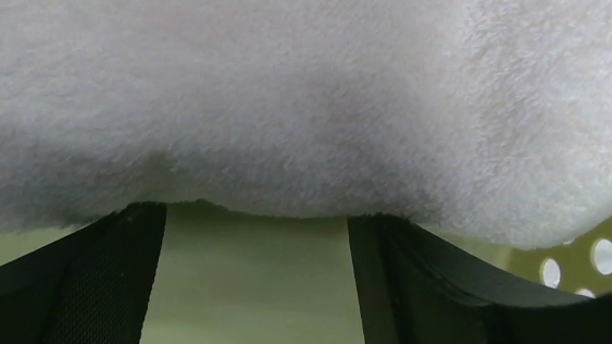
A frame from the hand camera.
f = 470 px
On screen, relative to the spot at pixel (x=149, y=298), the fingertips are higher.
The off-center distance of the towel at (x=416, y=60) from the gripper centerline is 36 mm to the right.
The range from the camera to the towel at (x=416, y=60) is 97 mm.
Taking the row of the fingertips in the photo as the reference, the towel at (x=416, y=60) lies above it.
